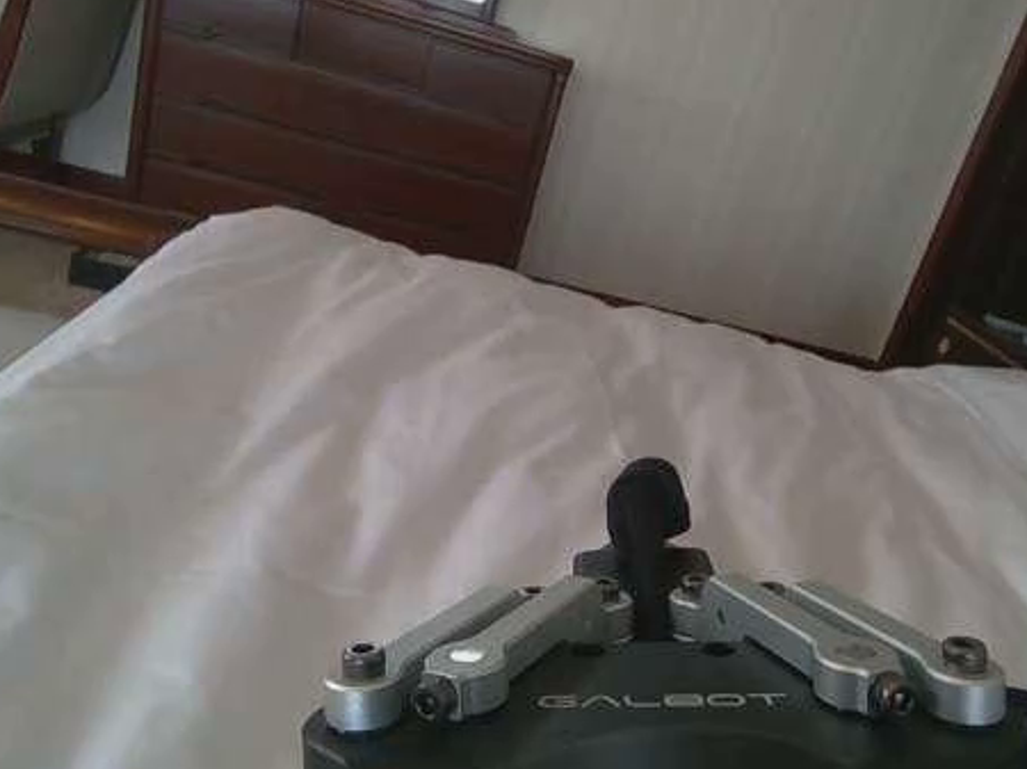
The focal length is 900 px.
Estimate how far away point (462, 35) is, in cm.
253.2
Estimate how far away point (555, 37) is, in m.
3.04
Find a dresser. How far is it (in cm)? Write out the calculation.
Position in the image: (332, 96)
Opposite edges: (139, 72), (549, 141)
Apparent span = √((549 - 139)² + (141 - 72)²) = 416 px
True span ≈ 114.7 cm
Depth = focal length · true span / apparent span = 900 · 114.7 / 416 = 248.1 cm
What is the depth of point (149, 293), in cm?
82.1
